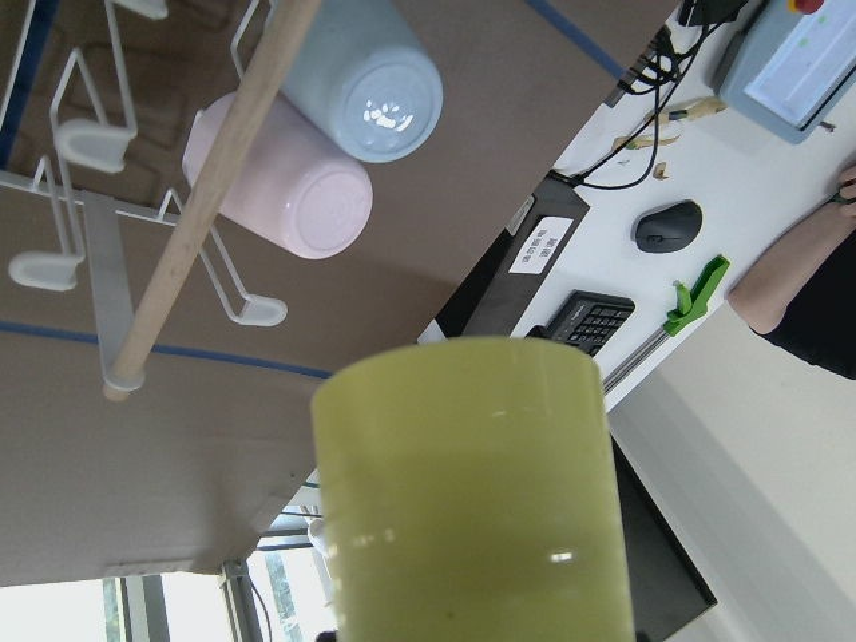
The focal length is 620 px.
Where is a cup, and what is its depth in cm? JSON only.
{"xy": [468, 468], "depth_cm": 12.5}
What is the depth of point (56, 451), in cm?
57.5
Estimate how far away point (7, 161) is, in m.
0.383
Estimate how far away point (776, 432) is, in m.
2.149
